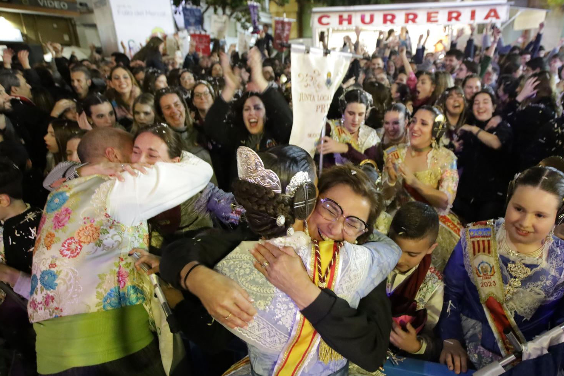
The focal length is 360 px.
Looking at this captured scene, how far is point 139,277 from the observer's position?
6.09 ft

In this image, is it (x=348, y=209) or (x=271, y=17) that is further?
(x=271, y=17)

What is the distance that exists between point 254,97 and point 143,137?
4.85ft

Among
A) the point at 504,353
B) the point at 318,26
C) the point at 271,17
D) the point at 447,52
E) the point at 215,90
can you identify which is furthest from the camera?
the point at 271,17

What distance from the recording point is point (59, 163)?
3135mm

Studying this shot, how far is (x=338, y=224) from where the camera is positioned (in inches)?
51.2

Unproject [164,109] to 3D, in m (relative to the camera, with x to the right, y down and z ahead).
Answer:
(-1.13, -0.77, 3.60)

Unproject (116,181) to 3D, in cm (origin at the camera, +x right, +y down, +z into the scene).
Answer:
(-79, -3, 180)

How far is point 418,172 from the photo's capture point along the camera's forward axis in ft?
9.48

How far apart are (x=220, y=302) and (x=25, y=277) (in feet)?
4.88

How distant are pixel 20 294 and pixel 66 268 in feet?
2.28

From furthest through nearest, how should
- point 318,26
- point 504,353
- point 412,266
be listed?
point 318,26
point 412,266
point 504,353

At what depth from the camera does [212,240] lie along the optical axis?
159 centimetres

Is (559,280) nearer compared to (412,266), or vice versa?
(559,280)

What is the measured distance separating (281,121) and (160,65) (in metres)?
5.76

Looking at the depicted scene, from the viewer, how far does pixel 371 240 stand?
4.94ft

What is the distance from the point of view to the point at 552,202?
61.7 inches

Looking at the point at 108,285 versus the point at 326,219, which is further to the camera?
the point at 108,285

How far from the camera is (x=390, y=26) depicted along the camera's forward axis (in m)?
12.0

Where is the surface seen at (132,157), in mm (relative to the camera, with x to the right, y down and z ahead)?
(-856, -173, 2152)

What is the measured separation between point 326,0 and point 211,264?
2259 cm

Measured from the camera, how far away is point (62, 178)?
2658 mm

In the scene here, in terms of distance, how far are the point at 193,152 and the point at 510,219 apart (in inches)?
102
